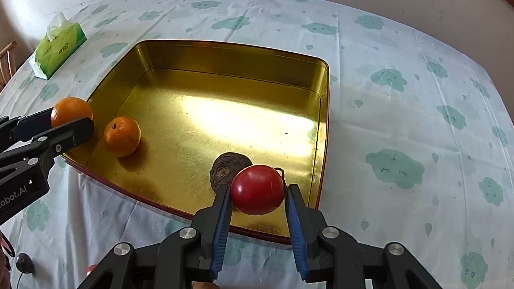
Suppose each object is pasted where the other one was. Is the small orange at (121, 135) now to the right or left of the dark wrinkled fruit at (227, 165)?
Right
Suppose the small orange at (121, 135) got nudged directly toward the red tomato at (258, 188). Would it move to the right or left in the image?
Right
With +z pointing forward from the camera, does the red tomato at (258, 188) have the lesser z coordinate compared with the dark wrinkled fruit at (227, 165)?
Yes
